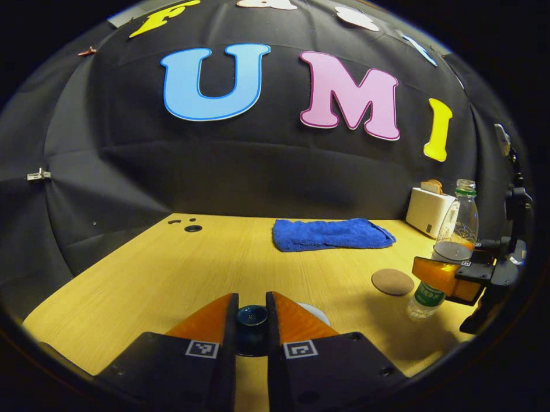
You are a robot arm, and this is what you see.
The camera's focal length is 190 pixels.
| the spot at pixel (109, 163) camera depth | 17.8 inches |
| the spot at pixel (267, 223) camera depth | 23.4 inches |
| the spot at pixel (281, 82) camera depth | 16.3 inches |
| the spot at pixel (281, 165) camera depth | 20.9 inches |
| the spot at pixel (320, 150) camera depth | 20.1 inches |
